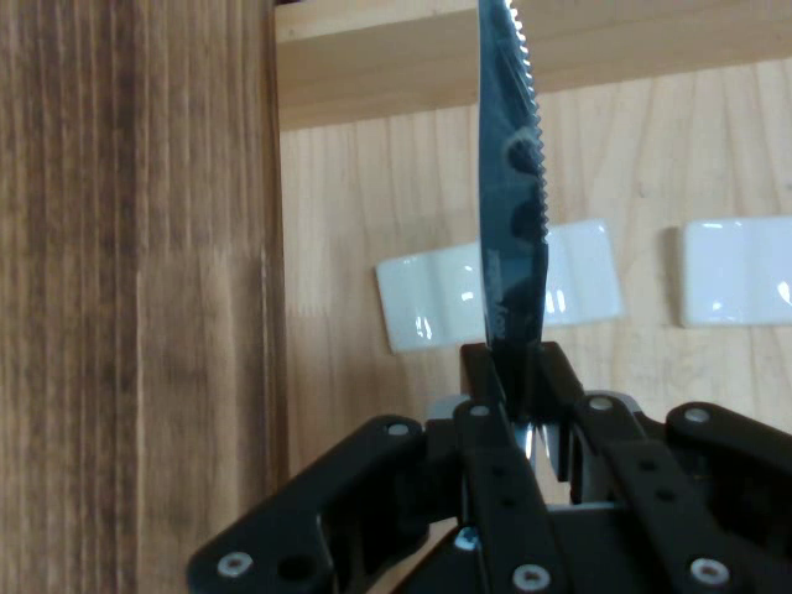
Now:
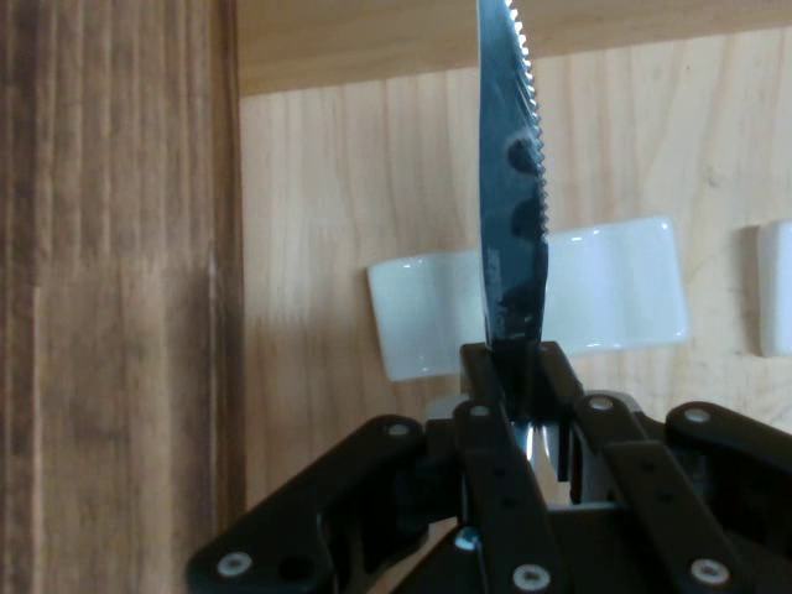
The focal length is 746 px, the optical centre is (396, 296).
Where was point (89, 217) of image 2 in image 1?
[175, 222]
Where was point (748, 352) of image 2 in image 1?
[671, 324]
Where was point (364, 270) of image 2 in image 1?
[373, 267]
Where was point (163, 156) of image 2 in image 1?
[228, 178]
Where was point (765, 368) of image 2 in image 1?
[685, 337]
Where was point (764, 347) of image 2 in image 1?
[684, 320]
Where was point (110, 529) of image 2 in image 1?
[193, 441]
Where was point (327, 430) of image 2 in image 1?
[345, 395]
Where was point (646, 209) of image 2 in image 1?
[591, 216]
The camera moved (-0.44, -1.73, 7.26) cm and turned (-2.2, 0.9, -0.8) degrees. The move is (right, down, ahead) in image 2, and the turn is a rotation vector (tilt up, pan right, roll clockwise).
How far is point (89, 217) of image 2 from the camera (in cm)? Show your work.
Match in image 1: (175, 222)
Lens distortion: small
With the camera's turn undone = (175, 222) rotated by (2.2, -0.9, 0.8) degrees = (162, 189)
Parallax in x = 162 - 89 = 73 px
Pixels from centre = 162 - 396 = -234 px
Depth = (focal length * move right - pixels from centre * move ahead) / parallax = (746 * (-0.44) - (-234) * 7.26) / 73 = (-328.24 - (-1698.84)) / 73 = 1370.6 / 73 = 18.8 cm
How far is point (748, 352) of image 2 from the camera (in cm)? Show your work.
Match in image 1: (671, 324)
Lens distortion: small
With the camera's turn undone = (671, 324) rotated by (2.2, -0.9, 0.8) degrees = (657, 299)
Parallax in x = 657 - 748 = -91 px
Pixels from centre = 657 - 396 = 261 px
Depth = (focal length * move right - pixels from centre * move ahead) / parallax = (746 * (-0.44) - 261 * 7.26) / (-91) = (-328.24 - 1894.86) / (-91) = -2223.1 / (-91) = 24.4 cm
